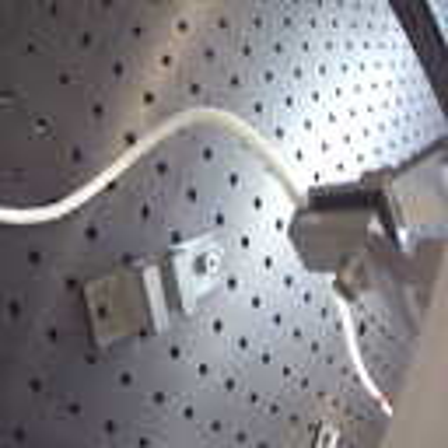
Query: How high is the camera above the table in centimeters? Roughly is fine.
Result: about 21 centimeters
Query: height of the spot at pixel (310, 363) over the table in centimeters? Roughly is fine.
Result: about 0 centimeters
